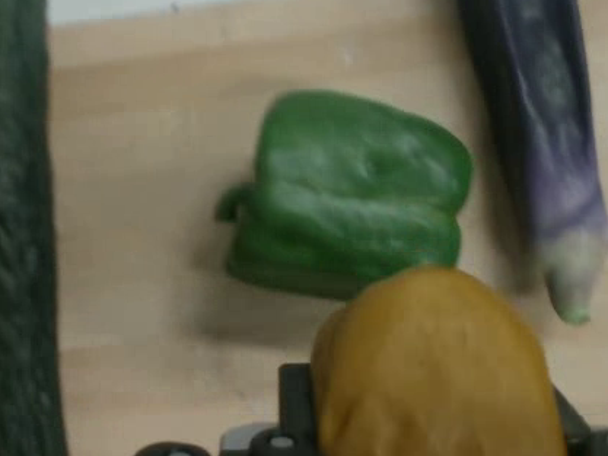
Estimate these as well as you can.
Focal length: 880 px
If I'm looking through this camera, how far away is the surface at (206, 18) in metres? Just the number.
=> 0.372
Does the smooth orange-yellow mango-like fruit near (441, 405) lie farther from the camera than the surface at (397, 80)?
=> no
How far does the camera sit from the surface at (337, 206) in metres? Just the number.
=> 0.289
What's the depth of the surface at (180, 427) in this frame in metres? Just the number.
=> 0.325
From where this photo was taken, how far away is the surface at (314, 107) in metres? Just the number.
=> 0.301
If you stretched a string from the smooth orange-yellow mango-like fruit near (441, 405) straight to the surface at (180, 427), how long would it be in metres? Just the number.
=> 0.201
How far does the camera sit from the surface at (443, 38) in metres? Just the number.
=> 0.369
Between the surface at (206, 18) and the surface at (337, 206), what's the distance in metres? Just the number.
=> 0.128
